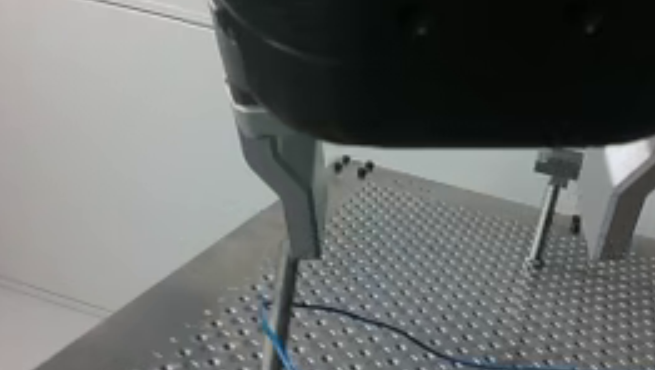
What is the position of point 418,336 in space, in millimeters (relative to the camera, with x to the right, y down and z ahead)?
(65, 108, 538)

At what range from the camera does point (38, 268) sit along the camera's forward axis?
1.749m

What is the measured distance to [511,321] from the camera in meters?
0.576

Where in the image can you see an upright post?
[276, 346]

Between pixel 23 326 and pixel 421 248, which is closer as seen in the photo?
pixel 421 248

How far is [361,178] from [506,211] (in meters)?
0.162

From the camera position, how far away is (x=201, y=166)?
1512mm

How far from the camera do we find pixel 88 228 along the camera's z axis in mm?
1664

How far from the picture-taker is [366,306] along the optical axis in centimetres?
56.9

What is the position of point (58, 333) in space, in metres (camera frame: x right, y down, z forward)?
(-0.564, 0.315, 1.664)

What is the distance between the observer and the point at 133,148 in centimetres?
155.8

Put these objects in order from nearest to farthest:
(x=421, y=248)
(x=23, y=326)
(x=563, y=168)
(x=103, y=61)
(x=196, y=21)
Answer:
(x=563, y=168), (x=421, y=248), (x=196, y=21), (x=103, y=61), (x=23, y=326)

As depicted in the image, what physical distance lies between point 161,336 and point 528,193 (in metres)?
0.908

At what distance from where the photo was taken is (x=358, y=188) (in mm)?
801

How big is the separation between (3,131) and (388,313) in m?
1.332

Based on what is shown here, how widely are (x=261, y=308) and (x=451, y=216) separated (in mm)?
286

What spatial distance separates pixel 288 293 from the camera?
1.324 feet

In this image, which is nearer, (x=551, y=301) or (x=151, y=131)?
(x=551, y=301)

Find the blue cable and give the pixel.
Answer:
[563, 368]
